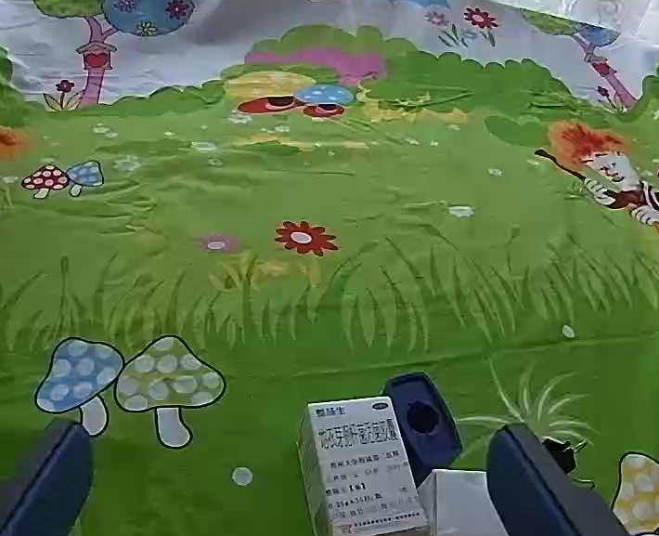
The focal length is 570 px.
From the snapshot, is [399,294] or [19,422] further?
[399,294]

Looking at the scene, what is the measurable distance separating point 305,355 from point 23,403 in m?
0.16

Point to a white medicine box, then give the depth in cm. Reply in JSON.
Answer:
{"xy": [360, 482], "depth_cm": 23.1}

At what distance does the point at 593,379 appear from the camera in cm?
33.5

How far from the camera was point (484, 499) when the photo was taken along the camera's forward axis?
22.8 centimetres

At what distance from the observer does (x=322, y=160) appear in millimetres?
452

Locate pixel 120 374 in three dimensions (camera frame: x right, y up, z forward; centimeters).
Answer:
(-11.2, -5.8, 29.1)

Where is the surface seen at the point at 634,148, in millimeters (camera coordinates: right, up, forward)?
(340, 131, 562)

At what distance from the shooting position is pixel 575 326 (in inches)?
14.40

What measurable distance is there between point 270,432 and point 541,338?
0.611 ft

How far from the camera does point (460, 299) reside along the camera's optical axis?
367 millimetres

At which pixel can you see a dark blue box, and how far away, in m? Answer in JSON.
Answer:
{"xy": [423, 431], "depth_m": 0.275}

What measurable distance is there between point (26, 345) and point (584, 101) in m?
0.61

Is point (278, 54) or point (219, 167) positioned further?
point (278, 54)

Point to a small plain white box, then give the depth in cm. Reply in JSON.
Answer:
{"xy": [460, 521], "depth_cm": 22.0}

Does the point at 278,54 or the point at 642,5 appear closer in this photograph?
the point at 278,54

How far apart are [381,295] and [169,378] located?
141 millimetres

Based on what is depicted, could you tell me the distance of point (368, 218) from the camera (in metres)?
0.41

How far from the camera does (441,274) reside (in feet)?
1.25

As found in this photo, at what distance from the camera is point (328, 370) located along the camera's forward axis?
31.6 cm

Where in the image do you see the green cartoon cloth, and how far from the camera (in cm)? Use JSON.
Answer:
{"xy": [298, 278], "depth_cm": 36.0}
